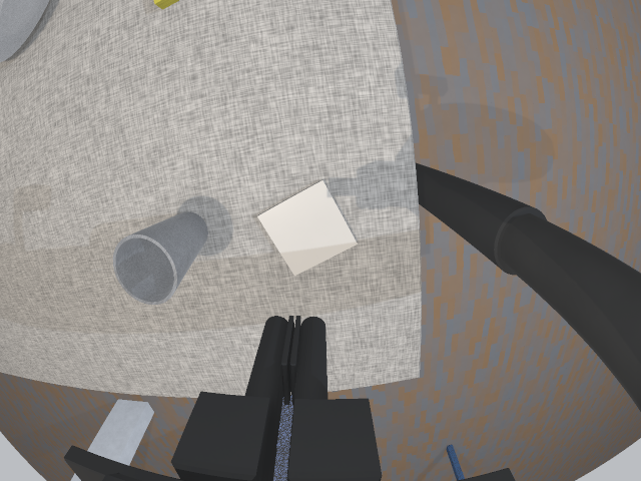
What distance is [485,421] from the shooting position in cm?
157.5

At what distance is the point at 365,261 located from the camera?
358 millimetres

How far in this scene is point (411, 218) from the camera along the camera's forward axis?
0.342m

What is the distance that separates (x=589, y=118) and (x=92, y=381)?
191.3 centimetres

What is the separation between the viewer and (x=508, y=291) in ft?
4.109

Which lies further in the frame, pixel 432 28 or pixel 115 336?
pixel 432 28

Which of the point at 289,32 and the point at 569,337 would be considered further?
the point at 569,337

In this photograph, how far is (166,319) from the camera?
385mm

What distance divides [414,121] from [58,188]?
1.039 metres

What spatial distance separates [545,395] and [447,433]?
2.393 feet

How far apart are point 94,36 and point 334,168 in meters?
0.347

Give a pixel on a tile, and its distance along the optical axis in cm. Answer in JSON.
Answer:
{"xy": [307, 227], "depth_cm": 33.7}

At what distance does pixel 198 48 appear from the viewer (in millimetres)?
276

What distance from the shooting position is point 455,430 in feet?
5.199

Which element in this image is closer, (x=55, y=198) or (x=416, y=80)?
(x=55, y=198)

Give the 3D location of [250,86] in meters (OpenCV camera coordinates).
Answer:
(-0.072, -0.159, 0.293)

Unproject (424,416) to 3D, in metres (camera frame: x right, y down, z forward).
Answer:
(0.584, 0.990, 1.516)

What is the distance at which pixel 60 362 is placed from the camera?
427 millimetres

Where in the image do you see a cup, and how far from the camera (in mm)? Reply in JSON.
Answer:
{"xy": [150, 263], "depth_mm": 288}
